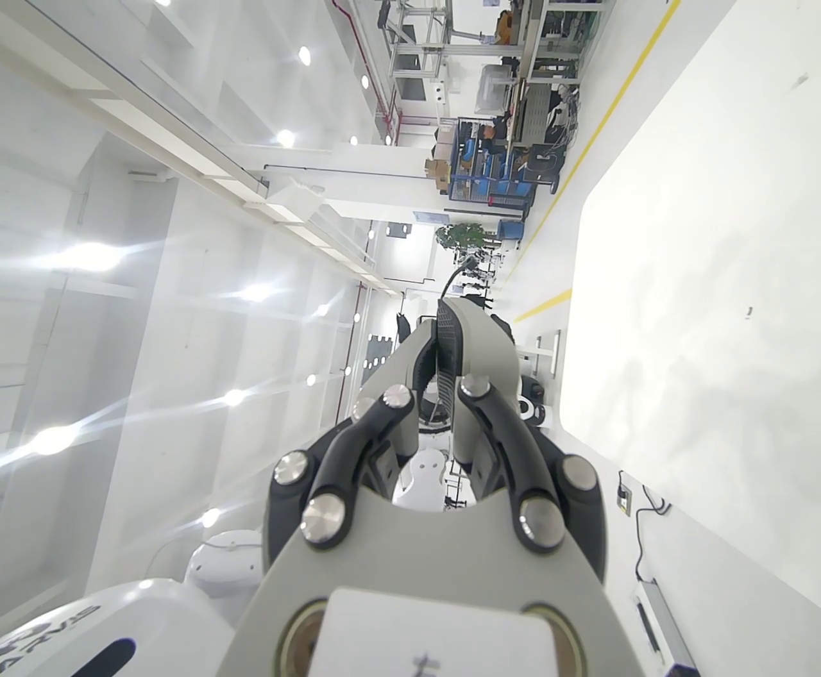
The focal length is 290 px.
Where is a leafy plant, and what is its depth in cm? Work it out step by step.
Position in the image: (457, 236)
Opposite edges: (435, 235), (486, 235)
Apparent size = 486 - 435 = 51 px
Physical size: about 104.2 cm
Distance from the camera = focal length * physical size / apparent size = 290 * 104.2 / 51 = 592.5 cm
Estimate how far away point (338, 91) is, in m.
6.188
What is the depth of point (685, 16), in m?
1.514
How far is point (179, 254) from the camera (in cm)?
441.4
